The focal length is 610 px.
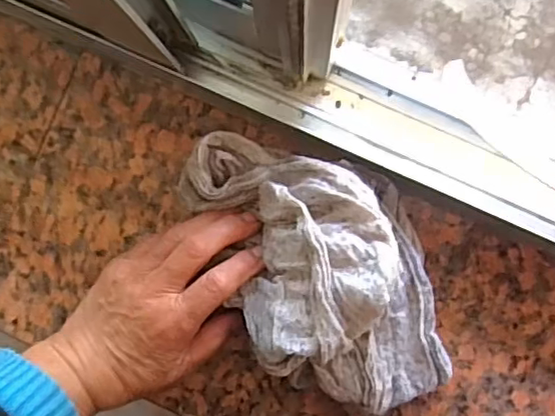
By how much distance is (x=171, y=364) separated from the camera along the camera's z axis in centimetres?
38.6

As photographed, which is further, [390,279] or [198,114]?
[198,114]

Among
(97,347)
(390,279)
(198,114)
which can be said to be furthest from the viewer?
(198,114)

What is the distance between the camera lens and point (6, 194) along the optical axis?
1.402 feet

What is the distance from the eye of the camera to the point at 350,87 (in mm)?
403

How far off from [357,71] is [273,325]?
176mm

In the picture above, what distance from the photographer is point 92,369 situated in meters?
0.382

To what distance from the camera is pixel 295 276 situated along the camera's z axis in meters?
0.365

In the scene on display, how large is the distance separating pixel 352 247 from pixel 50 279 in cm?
21.7

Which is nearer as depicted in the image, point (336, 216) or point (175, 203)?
point (336, 216)

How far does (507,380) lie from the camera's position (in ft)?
1.365

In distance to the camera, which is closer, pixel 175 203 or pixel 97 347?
pixel 97 347

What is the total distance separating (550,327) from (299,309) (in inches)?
7.22

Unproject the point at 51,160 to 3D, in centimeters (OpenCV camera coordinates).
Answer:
(-16.0, -3.4, 42.8)

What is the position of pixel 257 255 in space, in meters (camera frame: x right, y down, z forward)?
(-0.013, 0.031, 0.392)

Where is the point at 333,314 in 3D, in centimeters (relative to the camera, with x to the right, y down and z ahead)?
(3.2, 6.2, 35.2)

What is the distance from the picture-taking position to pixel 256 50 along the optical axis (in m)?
0.399

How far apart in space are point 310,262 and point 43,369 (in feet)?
0.583

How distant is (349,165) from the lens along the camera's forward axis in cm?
40.6

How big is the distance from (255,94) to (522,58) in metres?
0.182

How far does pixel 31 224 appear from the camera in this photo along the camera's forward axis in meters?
0.426

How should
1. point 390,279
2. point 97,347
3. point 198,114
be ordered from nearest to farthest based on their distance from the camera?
point 390,279 < point 97,347 < point 198,114

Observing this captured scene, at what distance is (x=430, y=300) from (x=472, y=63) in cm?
16.3
